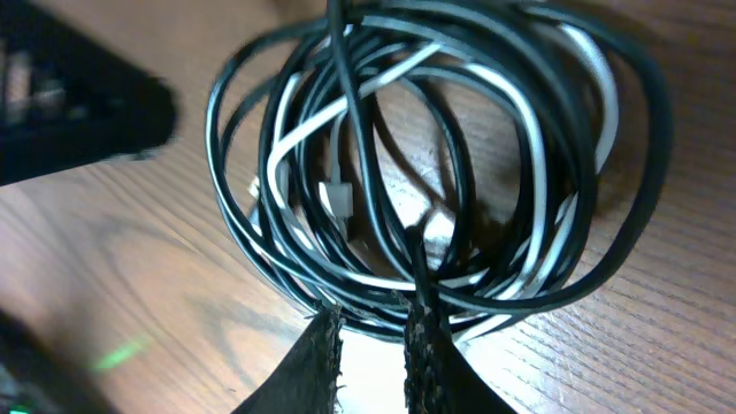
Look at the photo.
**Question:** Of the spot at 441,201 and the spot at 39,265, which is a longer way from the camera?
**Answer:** spot at 39,265

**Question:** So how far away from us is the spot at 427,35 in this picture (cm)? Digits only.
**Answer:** 11.1

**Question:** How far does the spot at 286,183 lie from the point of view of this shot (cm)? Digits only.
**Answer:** 14.6

